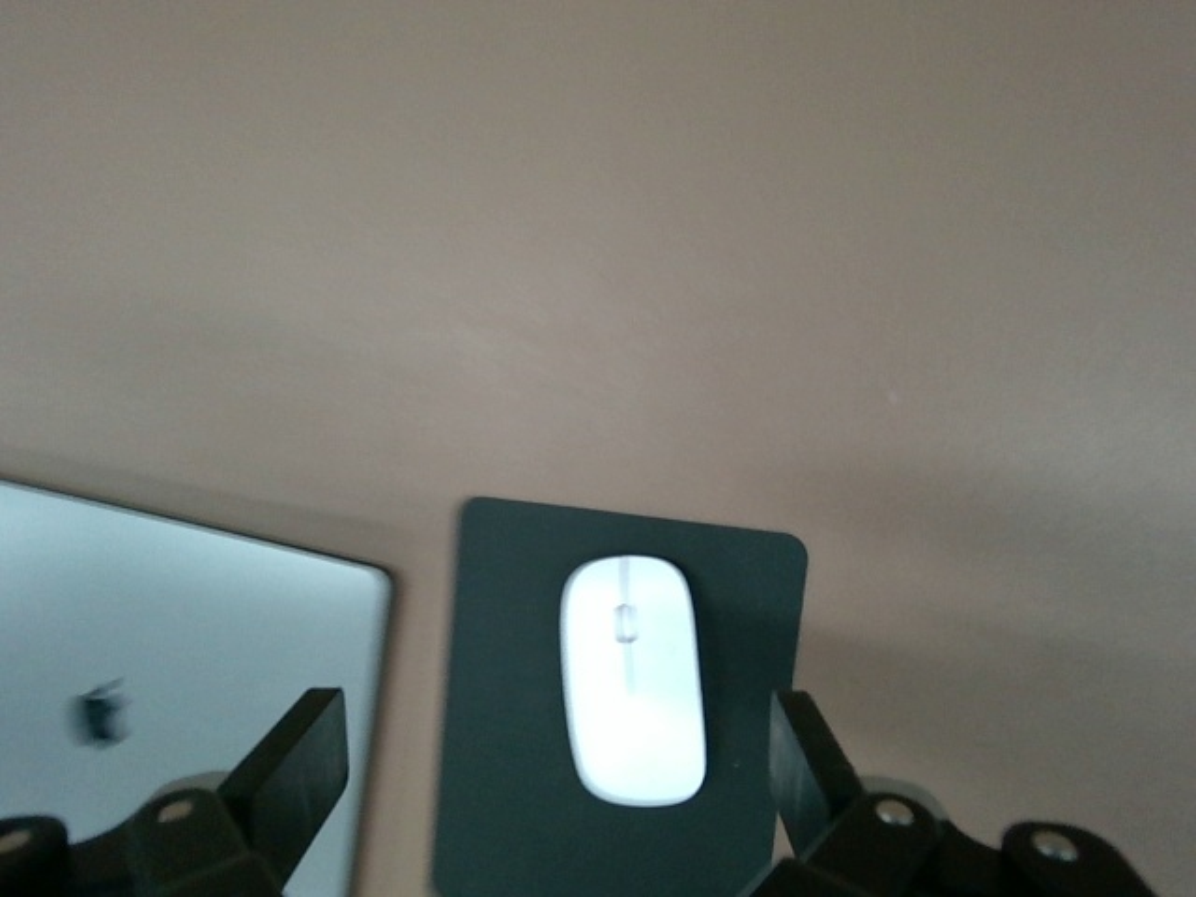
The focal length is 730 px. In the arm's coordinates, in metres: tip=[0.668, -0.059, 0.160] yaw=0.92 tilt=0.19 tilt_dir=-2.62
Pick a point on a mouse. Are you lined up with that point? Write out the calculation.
Mouse: at (630, 679)
Where the gripper would land: (641, 598)
Error right in the image: about -0.004 m
Error up in the image: about -0.033 m
Image right, in the arm's axes = (cos(yaw), sin(yaw)) = (cos(0.92), sin(0.92)) = (0.606, 0.796)
Image up, in the arm's axes = (-sin(yaw), cos(yaw)) = (-0.796, 0.606)
Move = error right * image right + error up * image up = -0.004 * (0.606, 0.796) + (-0.033) * (-0.796, 0.606) = (0.024, -0.023) m
New position = tip + move = (0.668, -0.059) + (0.024, -0.023) = (0.692, -0.082) m
Distance to move = sqrt(0.024^2 + (-0.023)^2) = 0.033 m
Lined up (within 0.02 m)? 0.033 >= 0.02, so no
